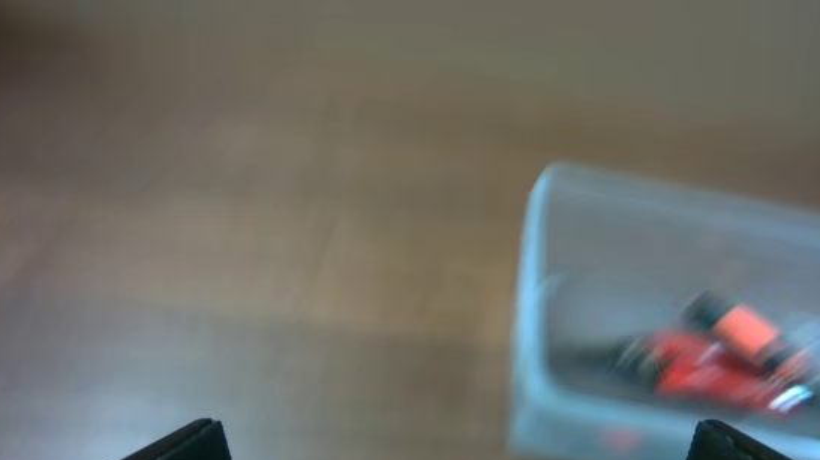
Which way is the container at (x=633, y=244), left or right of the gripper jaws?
Right.
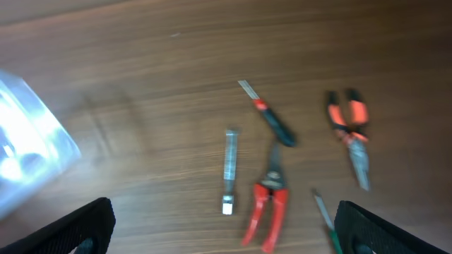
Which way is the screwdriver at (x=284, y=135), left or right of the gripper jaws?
Right.
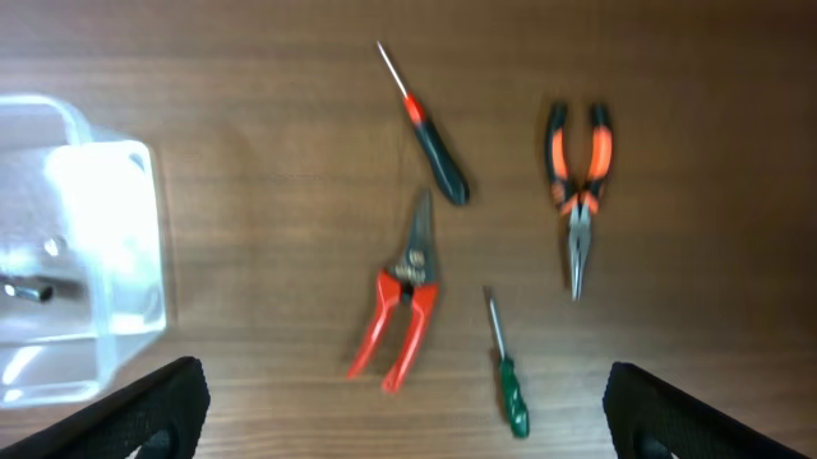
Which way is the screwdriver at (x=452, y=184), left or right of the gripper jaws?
Right.
